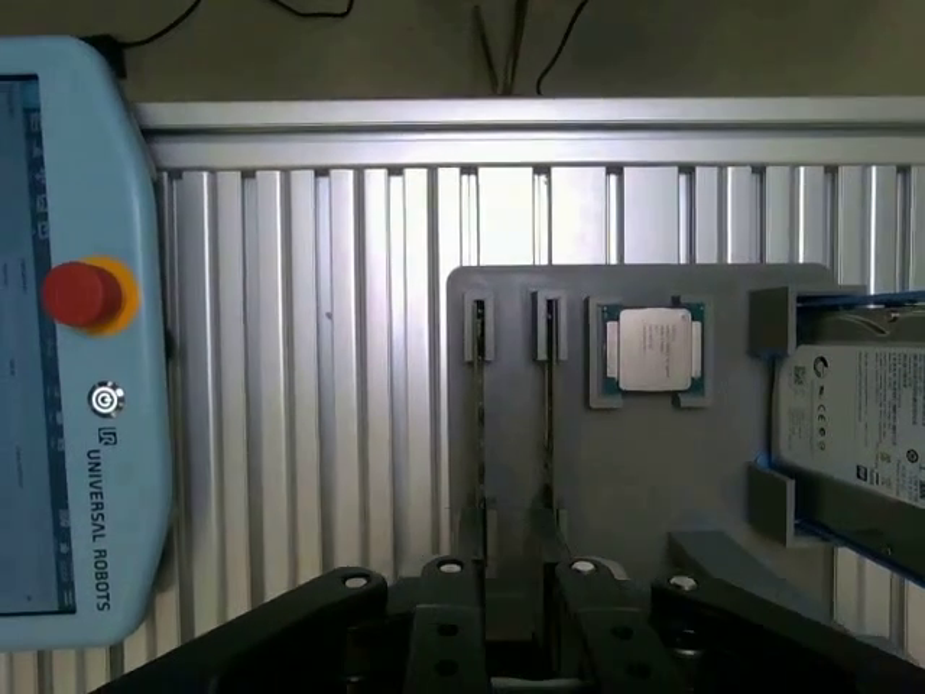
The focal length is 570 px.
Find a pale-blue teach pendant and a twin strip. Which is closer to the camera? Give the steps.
Pale-blue teach pendant: at (72, 334), depth ≈ 26.9 cm
Twin strip: at (479, 421), depth ≈ 30.3 cm
Depths: 26.9 < 30.3
Closer to the camera: pale-blue teach pendant
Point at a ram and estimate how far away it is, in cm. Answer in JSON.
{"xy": [547, 421], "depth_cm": 30.3}
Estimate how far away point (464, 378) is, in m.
0.306
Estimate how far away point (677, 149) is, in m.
0.310
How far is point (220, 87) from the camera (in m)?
1.136
